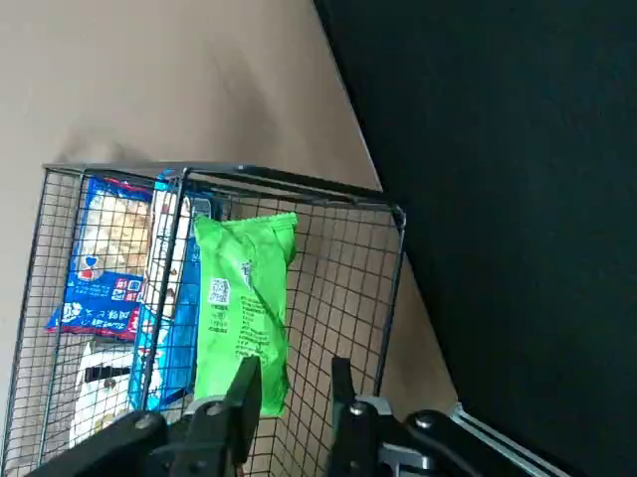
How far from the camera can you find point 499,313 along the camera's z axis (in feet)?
2.182

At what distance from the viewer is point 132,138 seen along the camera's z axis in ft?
1.668

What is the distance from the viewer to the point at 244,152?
23.07 inches

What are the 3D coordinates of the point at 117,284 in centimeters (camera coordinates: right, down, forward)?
(-24.7, 5.5, 46.9)

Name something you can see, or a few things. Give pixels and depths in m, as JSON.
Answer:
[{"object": "green chips bag", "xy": [244, 307], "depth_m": 0.175}]

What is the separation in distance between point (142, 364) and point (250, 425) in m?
0.277

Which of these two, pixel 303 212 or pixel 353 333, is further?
pixel 353 333

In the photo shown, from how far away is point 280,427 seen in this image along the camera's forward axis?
67.1cm

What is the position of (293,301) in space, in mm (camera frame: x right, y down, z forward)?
(-45, 105, 657)

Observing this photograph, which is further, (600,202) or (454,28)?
(454,28)

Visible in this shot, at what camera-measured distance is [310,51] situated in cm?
62.1

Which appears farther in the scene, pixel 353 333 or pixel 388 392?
pixel 388 392

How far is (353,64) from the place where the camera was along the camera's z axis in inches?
25.16

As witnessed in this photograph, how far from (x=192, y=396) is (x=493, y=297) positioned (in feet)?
1.649

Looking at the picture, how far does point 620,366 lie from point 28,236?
0.795 meters

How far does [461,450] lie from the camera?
0.295ft

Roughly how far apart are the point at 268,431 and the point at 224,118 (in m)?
0.520

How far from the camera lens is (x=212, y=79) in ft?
1.806
